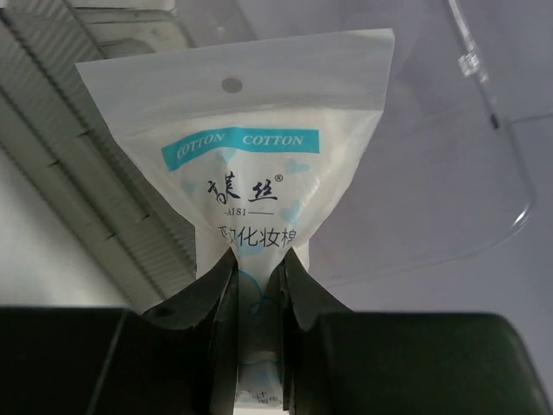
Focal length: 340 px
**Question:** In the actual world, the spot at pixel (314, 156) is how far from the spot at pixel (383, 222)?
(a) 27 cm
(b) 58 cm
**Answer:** (a) 27 cm

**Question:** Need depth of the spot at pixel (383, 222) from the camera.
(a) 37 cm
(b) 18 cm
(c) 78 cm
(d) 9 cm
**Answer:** (a) 37 cm

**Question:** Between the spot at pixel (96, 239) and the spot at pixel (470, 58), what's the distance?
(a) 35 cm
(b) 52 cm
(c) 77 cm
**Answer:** (a) 35 cm

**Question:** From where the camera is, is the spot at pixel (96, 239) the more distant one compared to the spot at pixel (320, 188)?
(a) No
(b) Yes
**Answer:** (b) Yes

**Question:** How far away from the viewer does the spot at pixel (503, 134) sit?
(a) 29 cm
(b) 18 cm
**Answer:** (a) 29 cm

